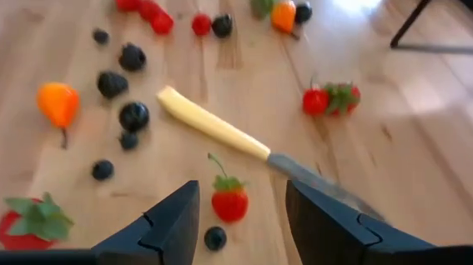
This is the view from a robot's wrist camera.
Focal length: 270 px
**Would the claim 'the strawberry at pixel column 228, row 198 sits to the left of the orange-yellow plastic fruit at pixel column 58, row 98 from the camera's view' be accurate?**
no

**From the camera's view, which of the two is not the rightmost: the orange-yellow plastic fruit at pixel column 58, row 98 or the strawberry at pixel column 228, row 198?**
the orange-yellow plastic fruit

